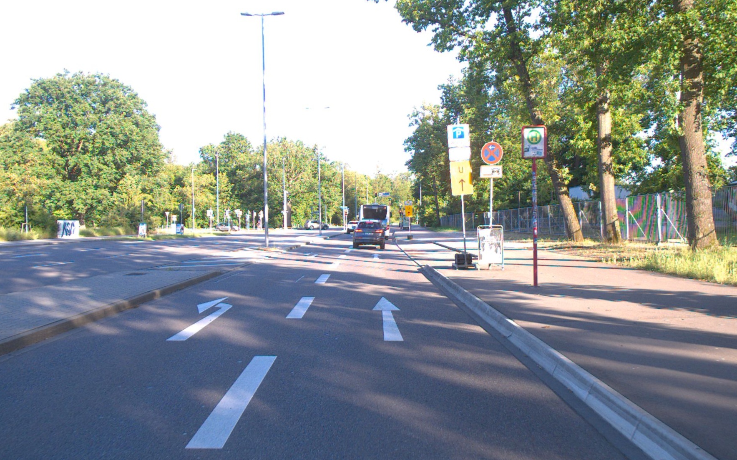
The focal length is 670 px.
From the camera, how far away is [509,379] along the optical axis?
6.42 m

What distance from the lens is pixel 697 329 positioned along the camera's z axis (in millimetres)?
7839

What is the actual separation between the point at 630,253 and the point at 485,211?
58.7m

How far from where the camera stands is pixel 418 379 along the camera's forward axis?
6369mm

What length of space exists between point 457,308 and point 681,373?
5.86 m

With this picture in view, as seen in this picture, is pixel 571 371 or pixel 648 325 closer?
pixel 571 371

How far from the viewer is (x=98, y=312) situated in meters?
10.2

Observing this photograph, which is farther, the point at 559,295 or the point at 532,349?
the point at 559,295

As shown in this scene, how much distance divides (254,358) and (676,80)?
15.0m

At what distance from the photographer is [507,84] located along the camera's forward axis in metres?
28.3

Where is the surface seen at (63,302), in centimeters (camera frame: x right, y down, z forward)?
(-488, 110, 1082)

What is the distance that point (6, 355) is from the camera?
733cm

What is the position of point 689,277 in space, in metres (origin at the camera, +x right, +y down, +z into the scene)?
(6.63, 0.93, 13.86)

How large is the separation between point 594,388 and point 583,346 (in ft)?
4.46

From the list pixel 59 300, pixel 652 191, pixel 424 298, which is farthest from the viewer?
pixel 652 191

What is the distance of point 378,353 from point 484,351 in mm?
1209

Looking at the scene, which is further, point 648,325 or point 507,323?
point 507,323

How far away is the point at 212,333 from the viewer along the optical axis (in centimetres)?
876

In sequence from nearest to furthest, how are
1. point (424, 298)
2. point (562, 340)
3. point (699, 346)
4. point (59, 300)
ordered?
point (699, 346), point (562, 340), point (59, 300), point (424, 298)

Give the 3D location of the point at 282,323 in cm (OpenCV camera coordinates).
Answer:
(-124, 128, 972)

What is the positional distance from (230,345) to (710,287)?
861 centimetres

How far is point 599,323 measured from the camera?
854 centimetres

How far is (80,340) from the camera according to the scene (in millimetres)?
8222
